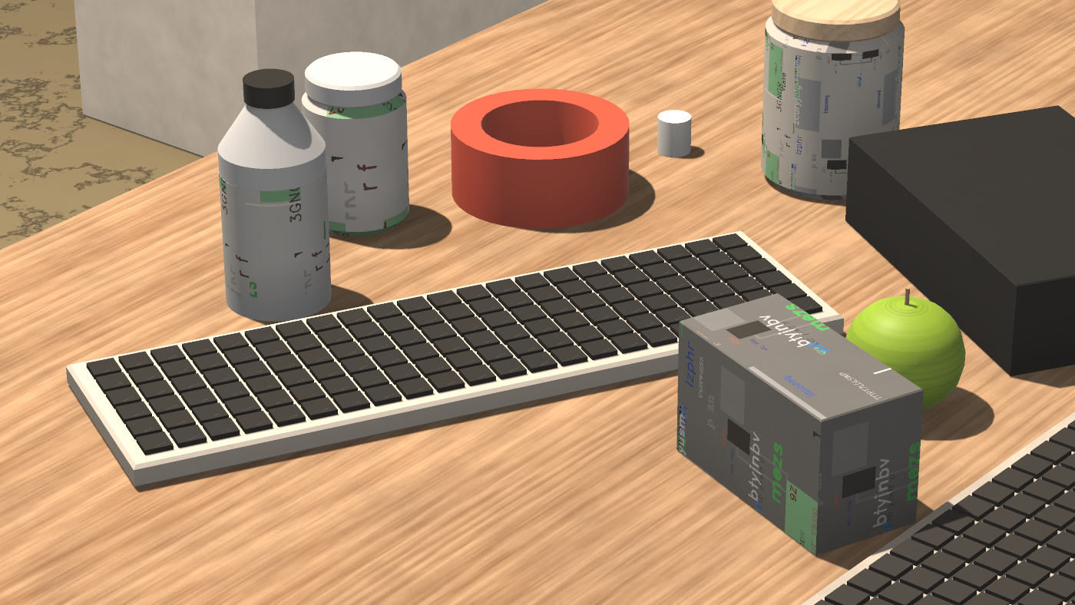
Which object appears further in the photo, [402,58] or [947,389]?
[402,58]

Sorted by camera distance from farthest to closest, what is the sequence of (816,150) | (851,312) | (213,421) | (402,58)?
(402,58) > (816,150) > (851,312) > (213,421)

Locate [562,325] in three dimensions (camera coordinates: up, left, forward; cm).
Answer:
(-1.4, -1.5, 177.5)

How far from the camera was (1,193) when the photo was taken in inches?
167.80

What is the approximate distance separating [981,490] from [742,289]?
0.862 feet

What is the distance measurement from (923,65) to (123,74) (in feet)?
7.904

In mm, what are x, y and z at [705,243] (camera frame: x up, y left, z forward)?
(36, -103, 1872)

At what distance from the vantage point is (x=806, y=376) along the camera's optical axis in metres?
1.582

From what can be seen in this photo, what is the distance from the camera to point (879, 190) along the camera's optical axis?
6.174ft

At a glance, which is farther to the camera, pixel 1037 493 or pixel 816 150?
pixel 816 150

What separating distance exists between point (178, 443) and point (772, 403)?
32.5 centimetres

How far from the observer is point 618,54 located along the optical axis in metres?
2.192

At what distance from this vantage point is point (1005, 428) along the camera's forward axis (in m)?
1.697

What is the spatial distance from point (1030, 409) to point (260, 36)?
8.569 ft

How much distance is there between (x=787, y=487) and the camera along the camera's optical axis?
1.584 m

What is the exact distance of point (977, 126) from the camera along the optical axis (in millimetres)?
1927

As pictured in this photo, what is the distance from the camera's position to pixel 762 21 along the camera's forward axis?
225.0 cm
